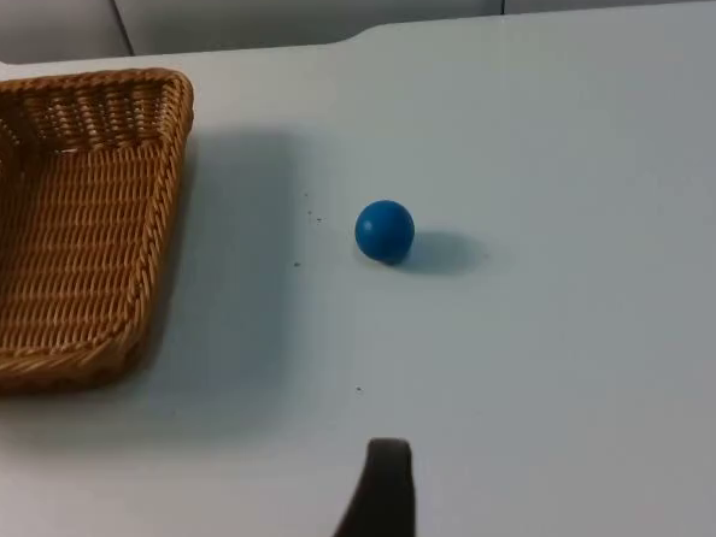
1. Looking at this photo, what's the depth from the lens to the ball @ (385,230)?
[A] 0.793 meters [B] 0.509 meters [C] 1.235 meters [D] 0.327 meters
B
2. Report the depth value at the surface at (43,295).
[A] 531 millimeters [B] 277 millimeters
A
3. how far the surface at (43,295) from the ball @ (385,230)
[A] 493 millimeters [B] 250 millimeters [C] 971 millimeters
B
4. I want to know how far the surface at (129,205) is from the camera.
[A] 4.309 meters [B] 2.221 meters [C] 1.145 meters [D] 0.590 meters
D
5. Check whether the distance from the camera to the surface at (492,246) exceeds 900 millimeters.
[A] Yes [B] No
B
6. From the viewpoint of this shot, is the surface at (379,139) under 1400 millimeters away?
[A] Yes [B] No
A
